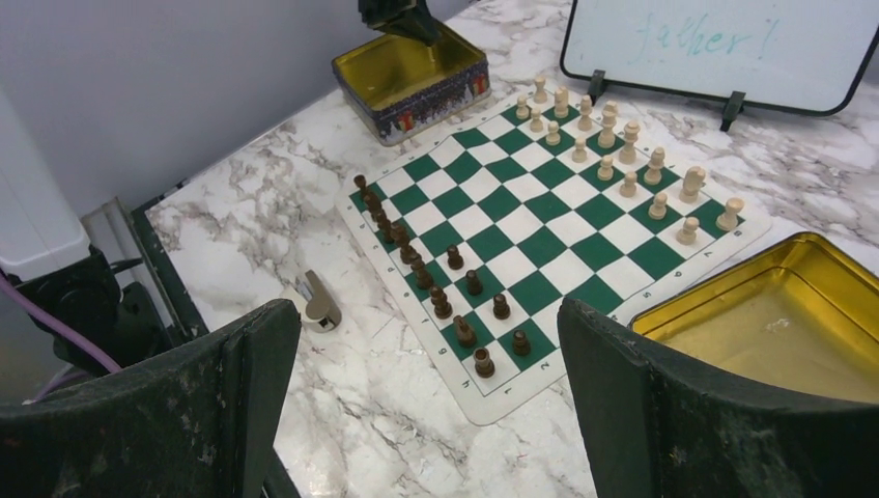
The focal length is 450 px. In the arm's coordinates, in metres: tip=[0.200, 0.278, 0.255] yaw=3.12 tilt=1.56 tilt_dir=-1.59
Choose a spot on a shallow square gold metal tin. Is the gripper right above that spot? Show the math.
Shallow square gold metal tin: at (776, 321)
Where the gripper would land: (495, 480)
Gap right in the picture ≈ 0.235 m
Gap up in the picture ≈ 0.102 m
Picture right, in the arm's axes = (cos(yaw), sin(yaw)) = (cos(3.12), sin(3.12)) = (-1.000, 0.022)
Picture up, in the arm's axes = (-sin(yaw), cos(yaw)) = (-0.022, -1.000)
Move = gap right * picture right + gap up * picture up = 0.235 * (-1.000, 0.022) + 0.102 * (-0.022, -1.000) = (-0.237, -0.097) m
New position = tip + move = (0.200, 0.278) + (-0.237, -0.097) = (-0.037, 0.181) m
Distance to move = sqrt((-0.237)^2 + (-0.097)^2) = 0.256 m
Lined up (within 0.02 m)? 0.256 >= 0.02, so no
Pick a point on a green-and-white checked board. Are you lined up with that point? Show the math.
Green-and-white checked board: at (489, 192)
Where the gripper would land: (495, 480)
Gap right in the picture ≈ 0.018 m
Gap up in the picture ≈ 0.290 m
Picture right, in the arm's axes = (cos(yaw), sin(yaw)) = (cos(3.12), sin(3.12)) = (-1.000, 0.022)
Picture up, in the arm's axes = (-sin(yaw), cos(yaw)) = (-0.022, -1.000)
Move = gap right * picture right + gap up * picture up = 0.018 * (-1.000, 0.022) + 0.290 * (-0.022, -1.000) = (-0.024, -0.290) m
New position = tip + move = (0.200, 0.278) + (-0.024, -0.290) = (0.176, -0.012) m
Distance to move = sqrt((-0.024)^2 + (-0.290)^2) = 0.291 m
Lined up (within 0.02 m)? 0.291 >= 0.02, so no
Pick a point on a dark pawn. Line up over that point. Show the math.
Dark pawn: at (456, 261)
Where the gripper would land: (495, 480)
Gap right in the picture ≈ -0.021 m
Gap up in the picture ≈ 0.197 m
Picture right, in the arm's axes = (cos(yaw), sin(yaw)) = (cos(3.12), sin(3.12)) = (-1.000, 0.022)
Picture up, in the arm's axes = (-sin(yaw), cos(yaw)) = (-0.022, -1.000)
Move = gap right * picture right + gap up * picture up = -0.021 * (-1.000, 0.022) + 0.197 * (-0.022, -1.000) = (0.017, -0.197) m
New position = tip + move = (0.200, 0.278) + (0.017, -0.197) = (0.217, 0.081) m
Distance to move = sqrt(0.017^2 + (-0.197)^2) = 0.198 m
Lined up to begin with (within 0.02 m)? 0.198 >= 0.02, so no
